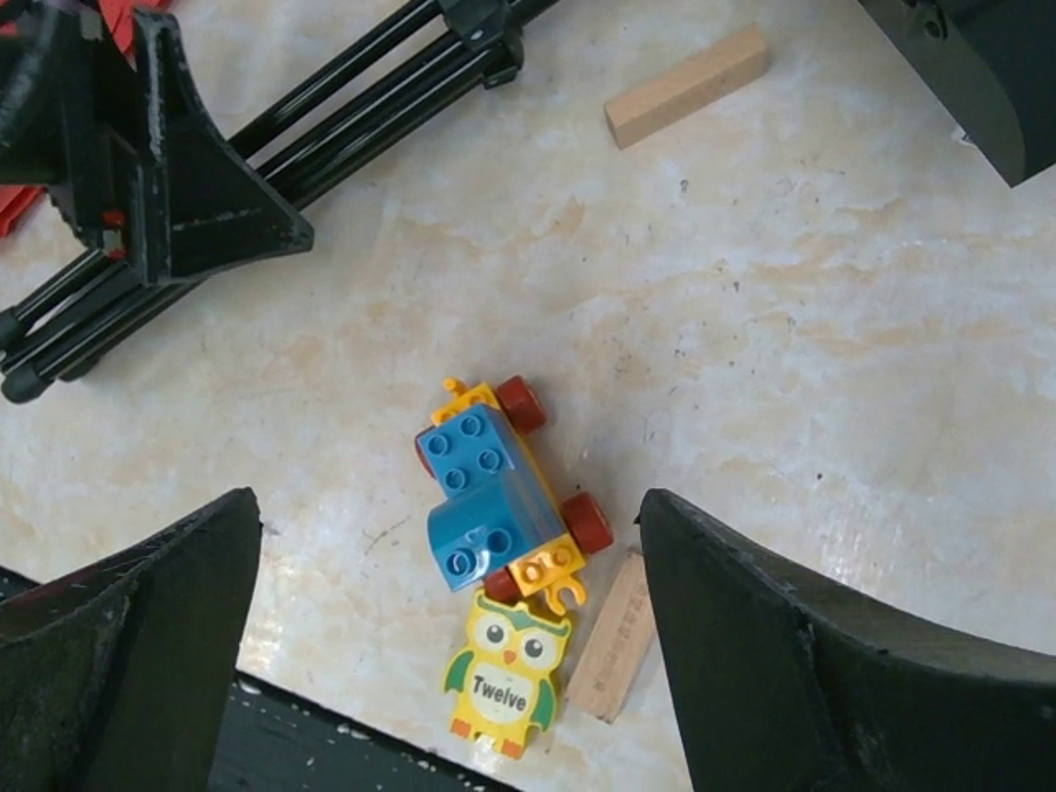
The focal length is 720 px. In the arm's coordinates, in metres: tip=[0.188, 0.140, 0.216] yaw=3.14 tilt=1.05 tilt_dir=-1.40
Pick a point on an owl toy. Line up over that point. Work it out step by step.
Owl toy: at (500, 669)
Where the gripper would land: (577, 507)
Gap right in the picture ≈ -0.038 m
Gap up in the picture ≈ -0.074 m
Picture right, in the arm's axes = (cos(yaw), sin(yaw)) = (cos(3.14), sin(3.14)) = (-1.000, 0.002)
Picture up, in the arm's axes = (-sin(yaw), cos(yaw)) = (-0.002, -1.000)
Move = gap right × picture right + gap up × picture up = -0.038 × (-1.000, 0.002) + (-0.074) × (-0.002, -1.000) = (0.038, 0.074) m
New position = tip + move = (0.188, 0.140) + (0.038, 0.074) = (0.226, 0.214) m
Length of the move = √(0.038² + 0.074²) = 0.083 m
Lined up before the move (within 0.02 m)? 0.083 ≥ 0.02, so no
